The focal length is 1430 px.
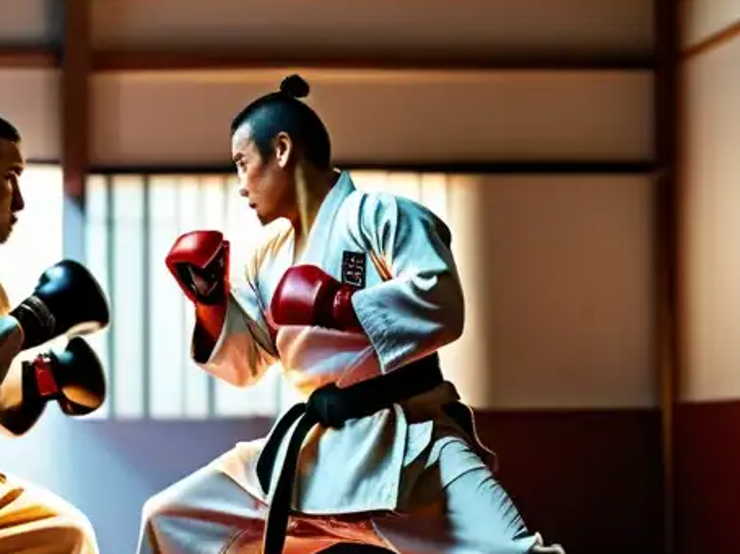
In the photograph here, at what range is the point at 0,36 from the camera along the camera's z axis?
7.21m

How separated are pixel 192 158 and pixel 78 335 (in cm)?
446

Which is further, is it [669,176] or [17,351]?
[669,176]

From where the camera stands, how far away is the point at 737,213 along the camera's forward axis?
22.9ft

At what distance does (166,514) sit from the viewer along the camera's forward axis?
277 centimetres

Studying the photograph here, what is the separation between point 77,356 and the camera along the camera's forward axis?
2689 mm

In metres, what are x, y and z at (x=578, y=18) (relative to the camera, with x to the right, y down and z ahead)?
(1.07, -1.34, 7.71)

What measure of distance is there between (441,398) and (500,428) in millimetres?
4733

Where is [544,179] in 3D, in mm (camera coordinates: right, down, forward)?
(888, -500, 7595)

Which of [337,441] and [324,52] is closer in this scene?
[337,441]

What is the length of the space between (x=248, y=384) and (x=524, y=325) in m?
4.67

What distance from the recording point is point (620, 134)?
7.71m

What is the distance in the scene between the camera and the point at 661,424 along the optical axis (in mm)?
7568

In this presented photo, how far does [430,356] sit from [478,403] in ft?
15.7

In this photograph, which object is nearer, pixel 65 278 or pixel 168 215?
pixel 65 278

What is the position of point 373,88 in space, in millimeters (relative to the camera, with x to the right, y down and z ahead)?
(9, -972, 7489)

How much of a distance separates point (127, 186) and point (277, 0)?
4.05 feet

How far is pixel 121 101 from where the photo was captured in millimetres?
7303

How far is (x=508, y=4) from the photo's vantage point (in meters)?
7.64

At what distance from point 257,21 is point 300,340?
4917mm

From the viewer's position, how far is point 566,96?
767 cm
